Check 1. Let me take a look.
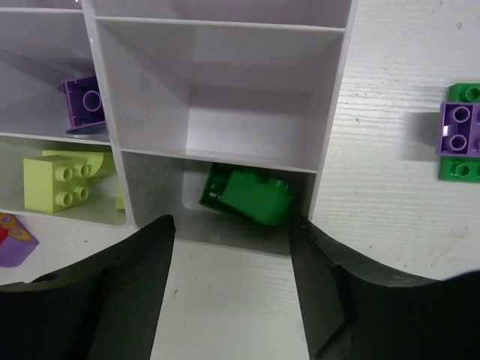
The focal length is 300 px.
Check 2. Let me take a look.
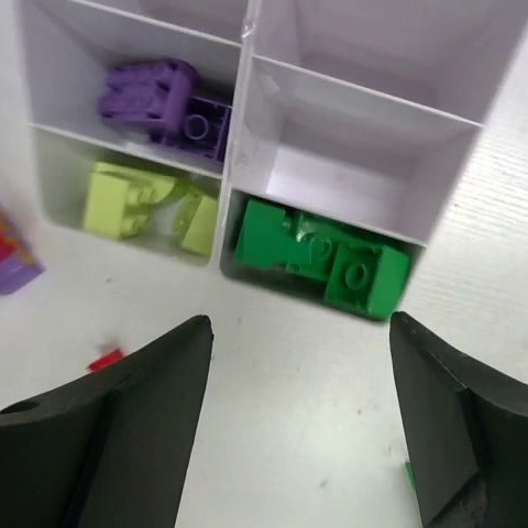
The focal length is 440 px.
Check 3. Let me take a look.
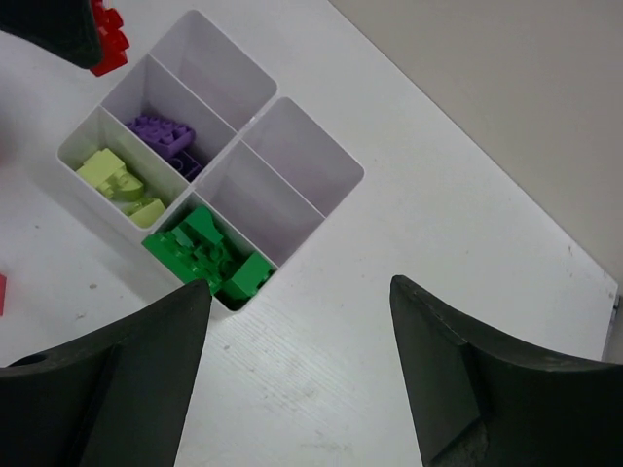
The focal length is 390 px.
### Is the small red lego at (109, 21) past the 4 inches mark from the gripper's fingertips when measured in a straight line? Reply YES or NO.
YES

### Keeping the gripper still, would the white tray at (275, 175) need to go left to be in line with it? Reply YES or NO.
NO

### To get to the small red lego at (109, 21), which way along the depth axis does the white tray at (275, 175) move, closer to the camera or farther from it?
closer

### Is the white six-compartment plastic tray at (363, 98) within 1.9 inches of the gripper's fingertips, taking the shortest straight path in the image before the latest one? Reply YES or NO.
NO

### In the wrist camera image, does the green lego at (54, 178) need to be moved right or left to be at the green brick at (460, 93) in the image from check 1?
right

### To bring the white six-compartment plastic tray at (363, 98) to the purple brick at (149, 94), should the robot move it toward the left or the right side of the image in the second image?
left

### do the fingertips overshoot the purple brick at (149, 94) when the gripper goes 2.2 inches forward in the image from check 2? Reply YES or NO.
NO

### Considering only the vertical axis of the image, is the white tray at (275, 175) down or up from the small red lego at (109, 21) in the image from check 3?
down

